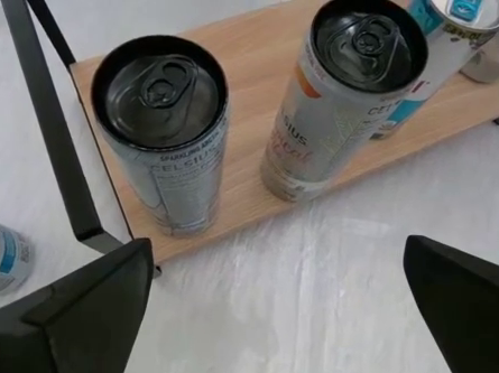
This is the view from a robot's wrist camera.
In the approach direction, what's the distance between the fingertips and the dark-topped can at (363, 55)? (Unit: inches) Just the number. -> 3.1
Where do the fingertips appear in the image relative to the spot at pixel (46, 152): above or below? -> below
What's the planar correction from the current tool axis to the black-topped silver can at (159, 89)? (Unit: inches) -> left: 1.8, then up: 1.8
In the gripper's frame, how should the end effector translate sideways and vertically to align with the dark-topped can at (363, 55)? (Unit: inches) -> right: 1.6, then up: 2.3
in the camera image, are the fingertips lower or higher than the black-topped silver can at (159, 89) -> lower
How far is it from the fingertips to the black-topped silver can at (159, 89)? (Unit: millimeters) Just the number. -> 87
